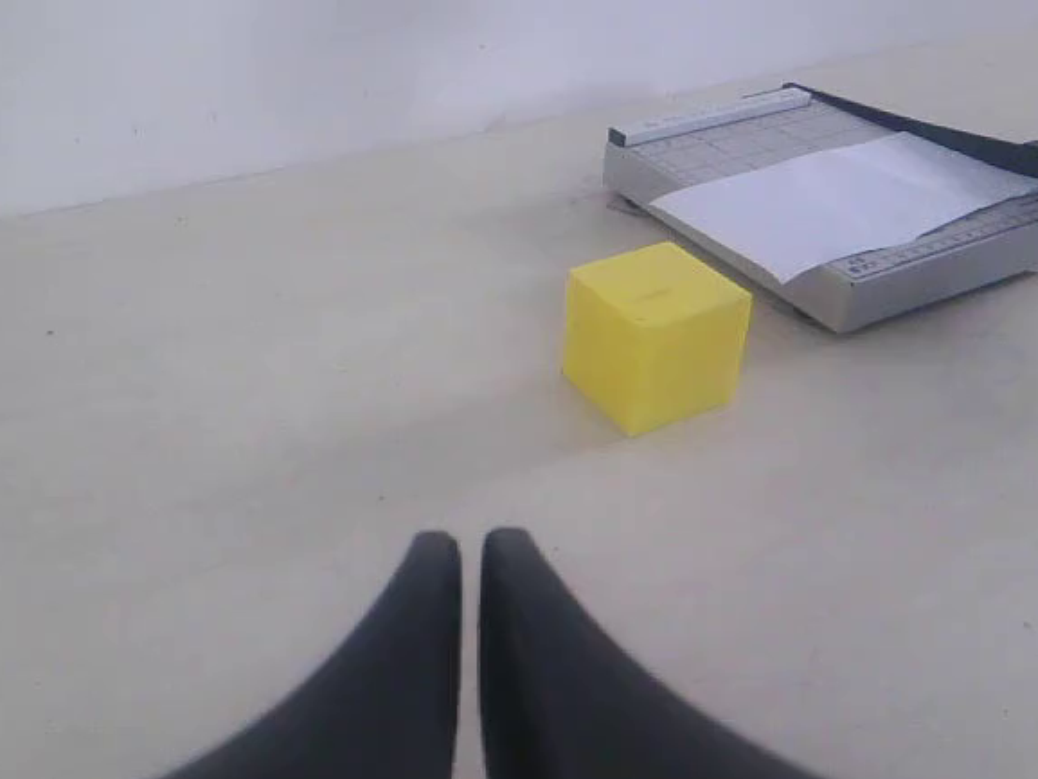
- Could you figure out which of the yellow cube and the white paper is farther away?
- the white paper
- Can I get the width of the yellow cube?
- 9.0 cm
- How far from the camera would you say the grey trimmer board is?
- 44.7 cm
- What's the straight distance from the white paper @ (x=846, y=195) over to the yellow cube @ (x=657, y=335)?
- 22.4 cm
